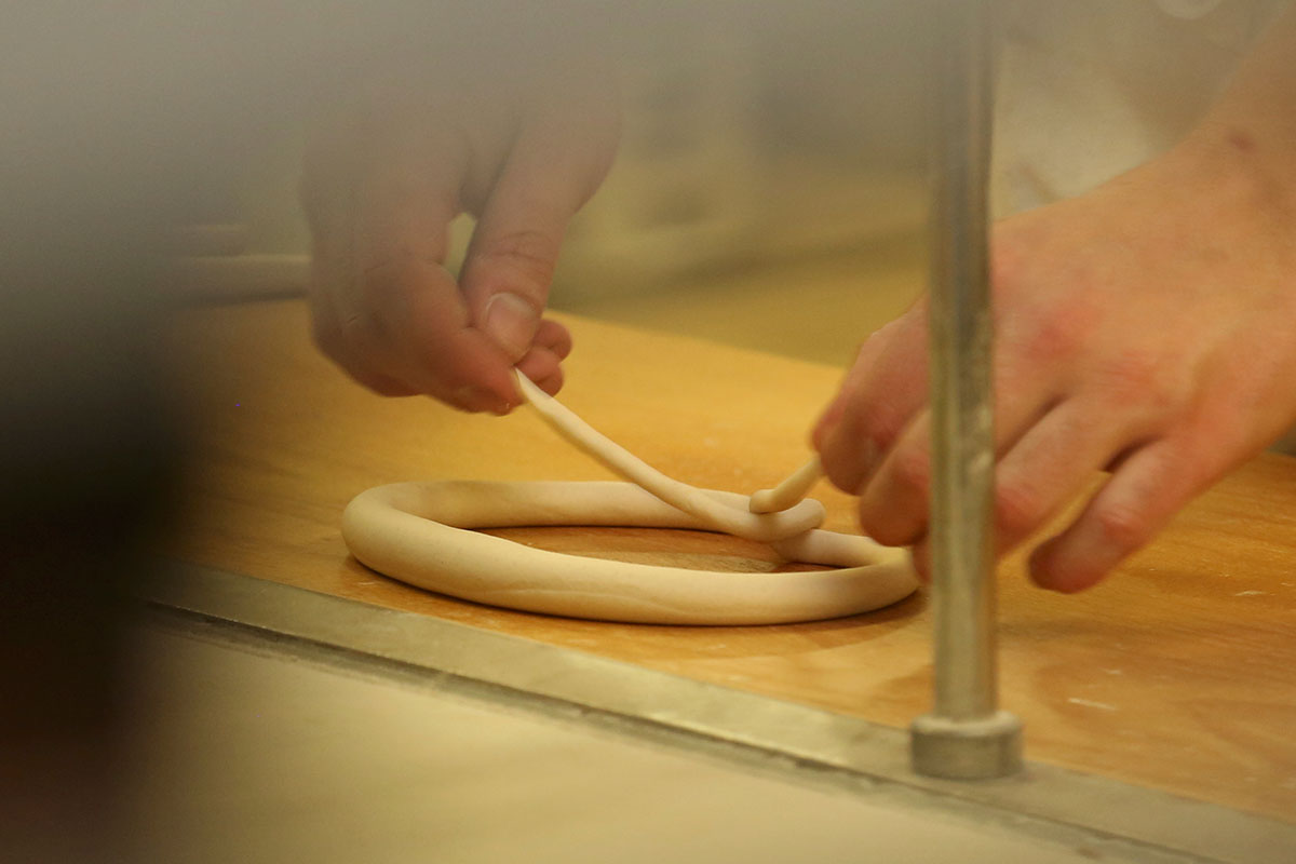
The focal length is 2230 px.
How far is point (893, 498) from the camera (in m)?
0.704
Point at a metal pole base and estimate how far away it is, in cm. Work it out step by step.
Pixel: (967, 746)
Edges: (912, 747), (1020, 745)
Size in pixels = √((1020 − 912)² + (747 − 745)²) = 108 px
Real size ≈ 2.9 cm
Depth = focal length × real size / size in pixels = 2230 × 2.9 / 108 = 59.9 cm
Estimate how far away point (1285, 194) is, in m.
0.767
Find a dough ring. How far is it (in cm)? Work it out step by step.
Pixel: (618, 589)
Edges: (342, 518), (914, 577)
Size in pixels = √((914 − 342)² + (577 − 518)²) = 575 px
Real size ≈ 20.0 cm
Depth = focal length × real size / size in pixels = 2230 × 20.0 / 575 = 77.6 cm
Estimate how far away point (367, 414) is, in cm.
105.3
